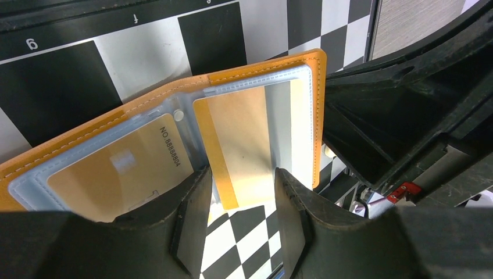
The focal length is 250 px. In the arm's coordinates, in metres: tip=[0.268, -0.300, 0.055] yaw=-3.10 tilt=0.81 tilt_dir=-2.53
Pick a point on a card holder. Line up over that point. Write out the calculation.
Card holder: at (113, 152)
Where the gripper would land: (241, 171)
Gap right in the picture ≈ -0.063 m
Gap up in the picture ≈ 0.033 m
Picture right, in the arm's axes = (cos(yaw), sin(yaw)) = (cos(-3.10), sin(-3.10)) = (-0.999, -0.042)
Picture up, in the arm's axes = (-sin(yaw), cos(yaw)) = (0.042, -0.999)
Move = gap right * picture right + gap up * picture up = -0.063 * (-0.999, -0.042) + 0.033 * (0.042, -0.999) = (0.064, -0.030) m
Target = tip + move = (0.268, -0.300) + (0.064, -0.030) = (0.332, -0.330) m
Length of the move = sqrt(0.064^2 + (-0.030)^2) = 0.071 m
Lined up to begin with (within 0.02 m)? 0.071 >= 0.02, so no
